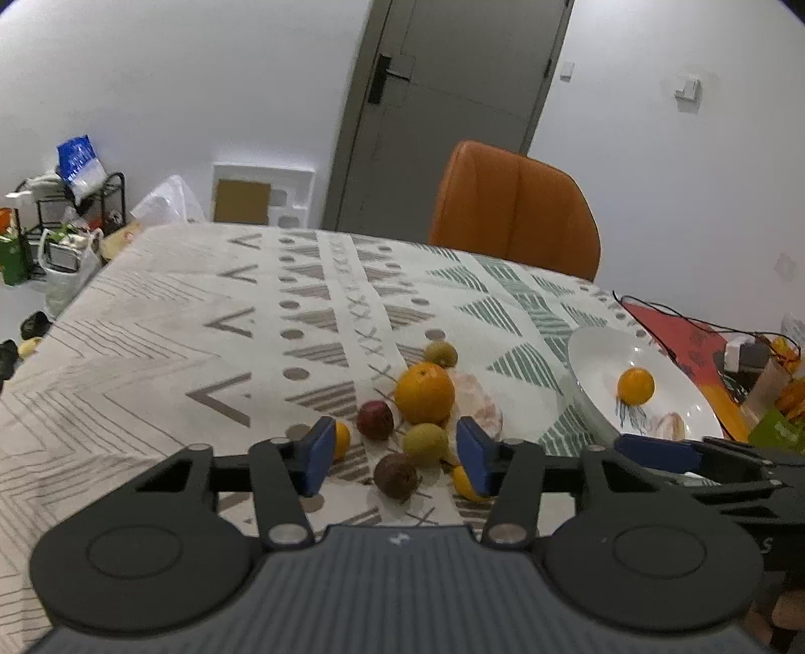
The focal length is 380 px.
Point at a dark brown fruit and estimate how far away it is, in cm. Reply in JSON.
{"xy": [395, 478], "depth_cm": 19.5}
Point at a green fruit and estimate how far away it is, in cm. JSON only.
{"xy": [426, 443], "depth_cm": 21.9}
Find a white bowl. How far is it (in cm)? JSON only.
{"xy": [599, 352], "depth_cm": 35.9}
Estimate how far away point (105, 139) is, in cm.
113.3
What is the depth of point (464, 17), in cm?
117.0
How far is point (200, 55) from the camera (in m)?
1.064
